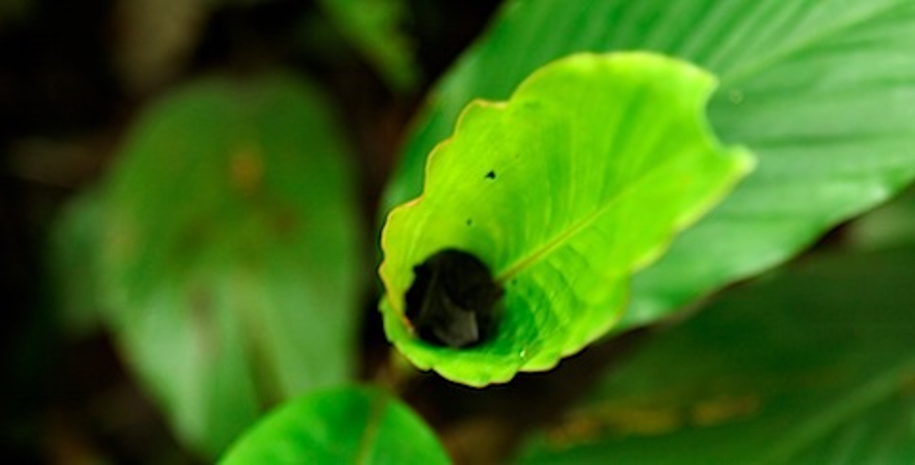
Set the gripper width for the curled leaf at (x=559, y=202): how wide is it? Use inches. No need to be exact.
Close to 3 inches.
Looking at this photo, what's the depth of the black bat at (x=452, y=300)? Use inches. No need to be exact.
28 inches, roughly.
